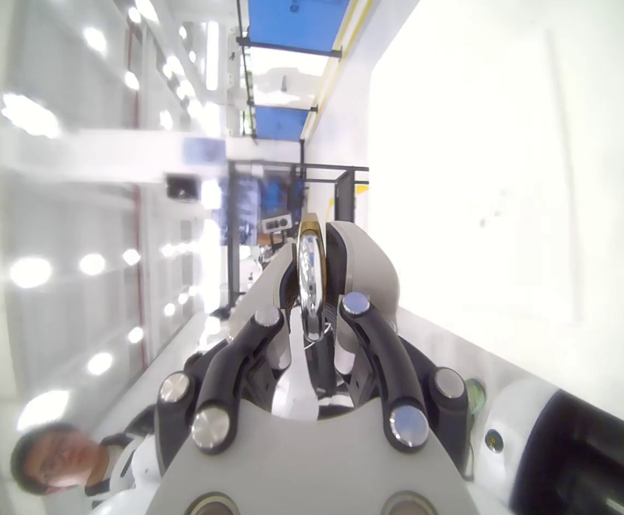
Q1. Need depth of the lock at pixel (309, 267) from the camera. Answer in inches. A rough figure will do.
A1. 4 in

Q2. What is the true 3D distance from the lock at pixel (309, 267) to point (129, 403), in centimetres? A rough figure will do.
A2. 517 cm

